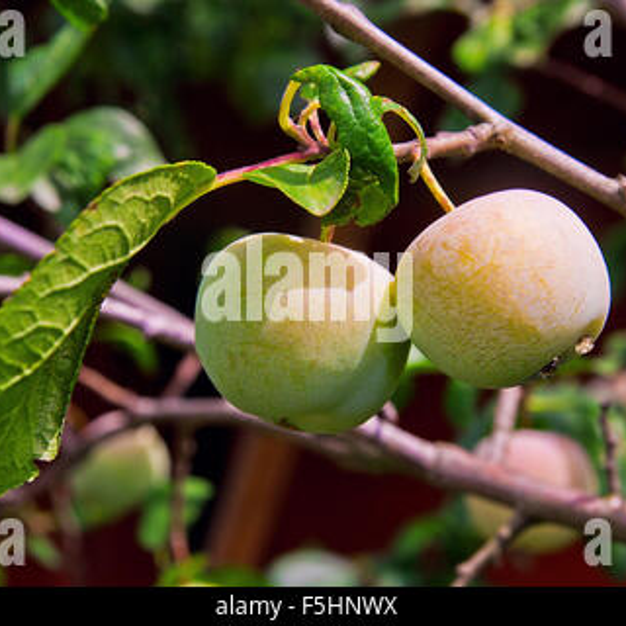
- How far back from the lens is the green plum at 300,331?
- 26.9 centimetres
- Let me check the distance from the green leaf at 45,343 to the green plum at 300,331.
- 4.9 centimetres
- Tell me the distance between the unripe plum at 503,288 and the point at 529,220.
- 1.4 centimetres
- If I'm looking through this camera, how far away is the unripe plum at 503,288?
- 26.0 centimetres
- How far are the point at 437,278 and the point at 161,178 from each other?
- 5.4 centimetres
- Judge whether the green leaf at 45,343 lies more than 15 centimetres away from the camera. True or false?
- true
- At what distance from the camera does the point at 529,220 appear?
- 26.4 centimetres
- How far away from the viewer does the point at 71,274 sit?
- 24.4 centimetres
